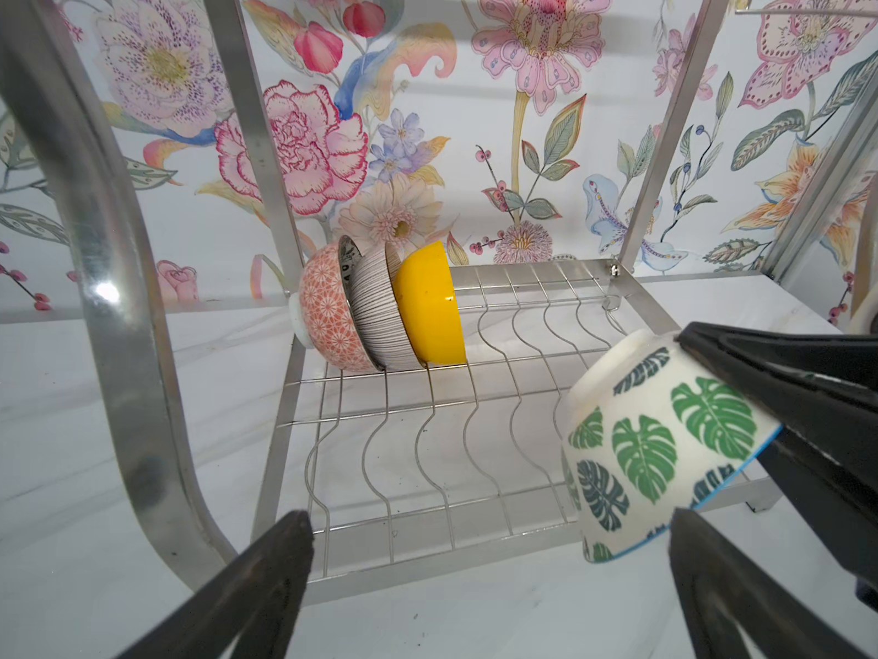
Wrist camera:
the green leaf-print bowl @ (667, 430) - width - 68 millimetres
